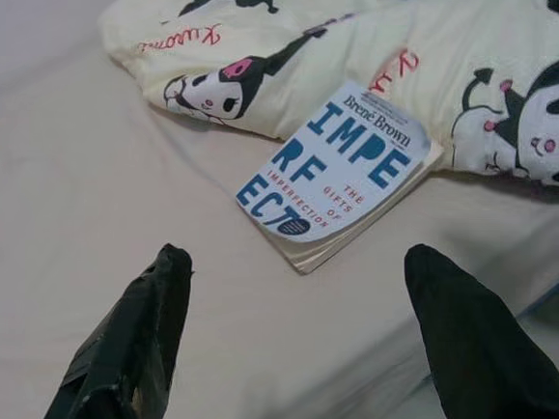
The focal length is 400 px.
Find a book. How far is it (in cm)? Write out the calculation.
Pixel: (361, 153)
Opposite edges: (271, 243), (403, 111)
Size in the image = sqrt((403 - 271)^2 + (243 - 111)^2) = 187 px
Physical size ≈ 19.6 cm
Distance = focal length * physical size / size in the image = 400 * 19.6 / 187 = 41.9 cm
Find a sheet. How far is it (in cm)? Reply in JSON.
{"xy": [71, 180], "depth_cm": 58.1}
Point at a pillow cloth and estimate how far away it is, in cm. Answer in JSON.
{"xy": [470, 62], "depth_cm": 40.5}
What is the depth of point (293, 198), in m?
0.44
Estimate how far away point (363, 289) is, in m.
0.39
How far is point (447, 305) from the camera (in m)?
0.08
